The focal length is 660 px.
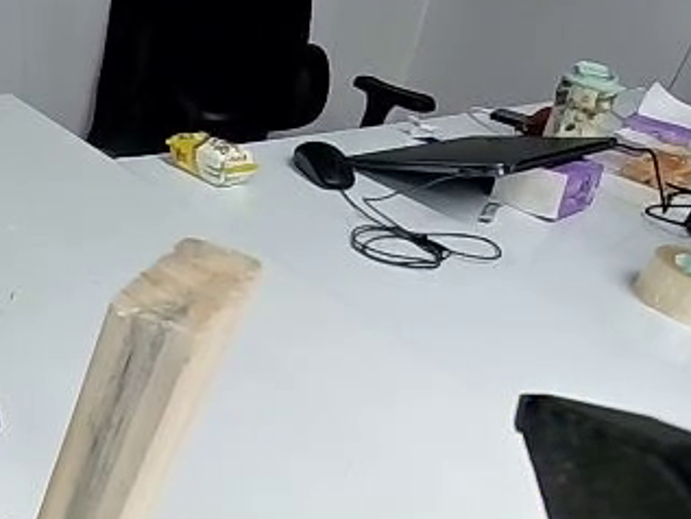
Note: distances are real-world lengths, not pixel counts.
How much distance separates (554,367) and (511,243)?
0.836ft

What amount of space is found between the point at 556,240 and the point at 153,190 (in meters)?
0.485

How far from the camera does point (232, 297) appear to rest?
0.429 ft

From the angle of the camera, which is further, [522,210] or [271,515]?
[522,210]

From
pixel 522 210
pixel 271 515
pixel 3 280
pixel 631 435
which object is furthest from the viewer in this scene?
pixel 522 210

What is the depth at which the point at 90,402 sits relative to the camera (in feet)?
0.394

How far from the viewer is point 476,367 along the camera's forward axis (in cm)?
55.5

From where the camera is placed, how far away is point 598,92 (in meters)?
1.035

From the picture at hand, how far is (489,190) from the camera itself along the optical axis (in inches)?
37.86

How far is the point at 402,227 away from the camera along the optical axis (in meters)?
0.773

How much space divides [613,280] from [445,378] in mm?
338

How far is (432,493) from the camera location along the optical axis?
40.8 cm

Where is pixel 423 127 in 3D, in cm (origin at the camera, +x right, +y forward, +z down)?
(12.3, 114.7, -20.8)

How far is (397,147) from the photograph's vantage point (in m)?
1.038

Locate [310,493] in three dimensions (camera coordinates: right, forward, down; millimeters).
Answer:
(-20, 383, 141)

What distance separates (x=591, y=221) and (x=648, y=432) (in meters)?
0.924

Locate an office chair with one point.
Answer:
(216, 22)

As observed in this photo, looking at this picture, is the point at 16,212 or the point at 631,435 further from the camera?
the point at 16,212
